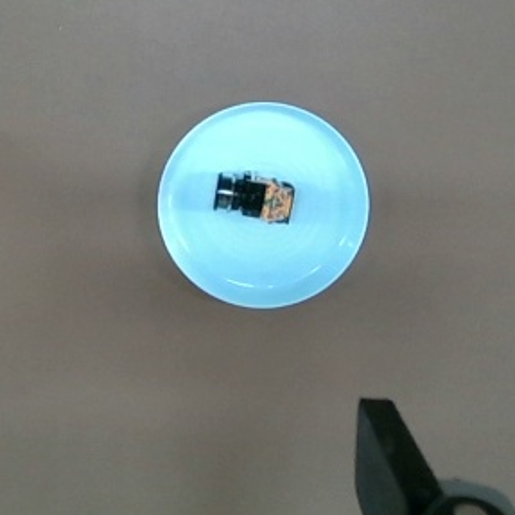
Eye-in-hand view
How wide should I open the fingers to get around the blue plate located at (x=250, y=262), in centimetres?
18.6 centimetres
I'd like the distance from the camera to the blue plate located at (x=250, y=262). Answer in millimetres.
633 millimetres
